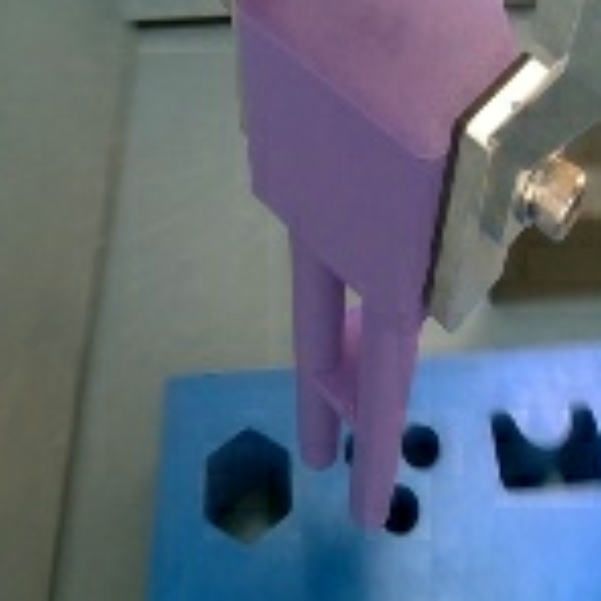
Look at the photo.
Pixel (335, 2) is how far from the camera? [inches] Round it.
~5 inches

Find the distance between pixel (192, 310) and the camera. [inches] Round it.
~15 inches

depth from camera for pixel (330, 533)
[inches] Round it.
~11 inches

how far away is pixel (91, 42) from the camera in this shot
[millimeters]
~471 millimeters

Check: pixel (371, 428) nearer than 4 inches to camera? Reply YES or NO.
NO

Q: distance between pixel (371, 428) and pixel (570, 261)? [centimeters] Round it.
~23 centimeters

